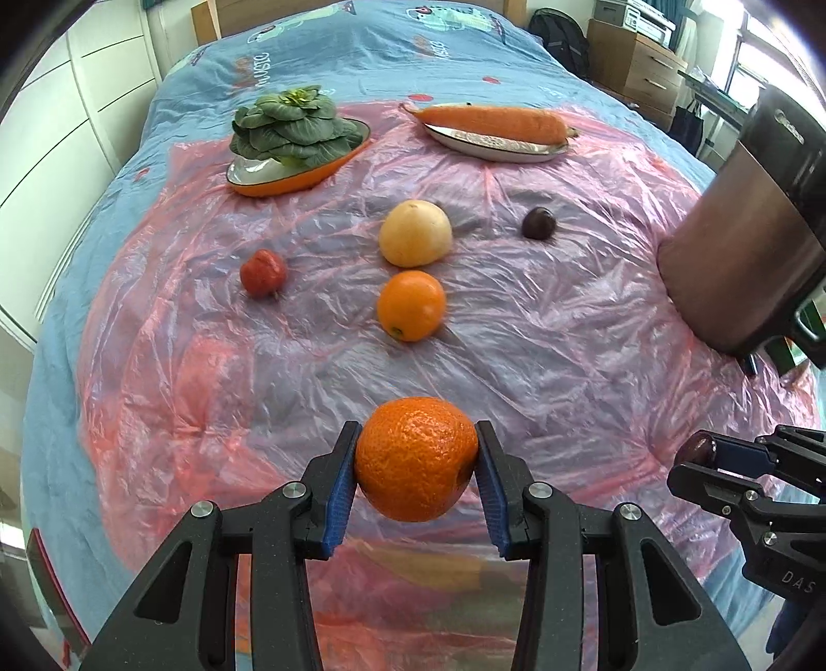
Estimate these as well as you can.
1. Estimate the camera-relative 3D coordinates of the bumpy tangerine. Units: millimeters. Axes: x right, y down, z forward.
(1, 32, 88)
